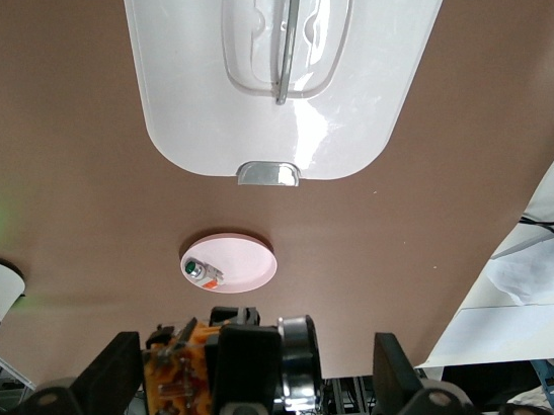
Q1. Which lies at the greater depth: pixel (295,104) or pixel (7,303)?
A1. Pixel (7,303)

